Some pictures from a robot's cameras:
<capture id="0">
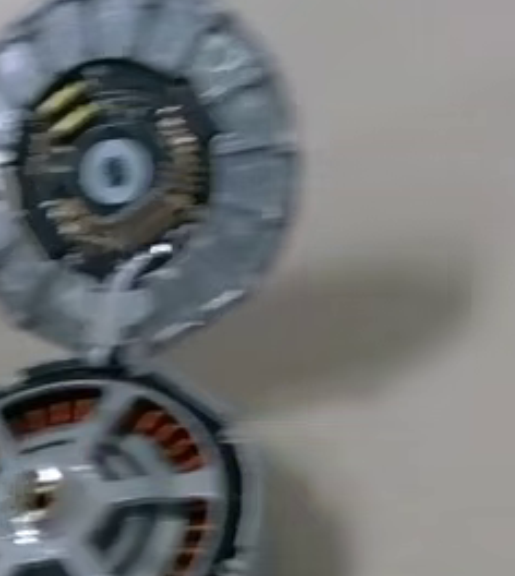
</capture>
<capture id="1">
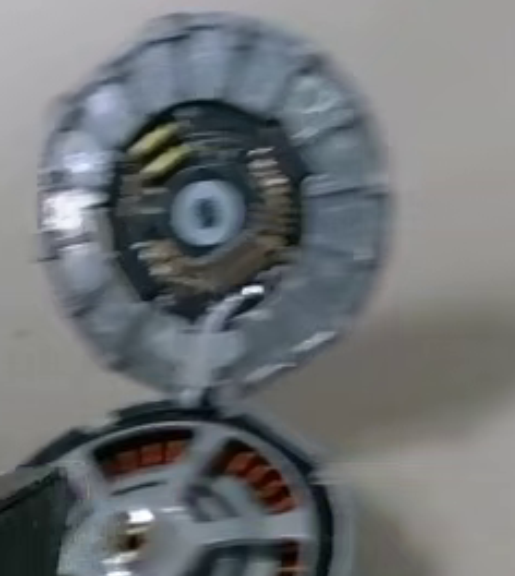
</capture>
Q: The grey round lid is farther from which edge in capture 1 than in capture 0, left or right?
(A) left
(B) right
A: A
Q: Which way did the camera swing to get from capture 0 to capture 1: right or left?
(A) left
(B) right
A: A
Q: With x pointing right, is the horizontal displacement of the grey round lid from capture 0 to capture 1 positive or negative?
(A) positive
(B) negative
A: A
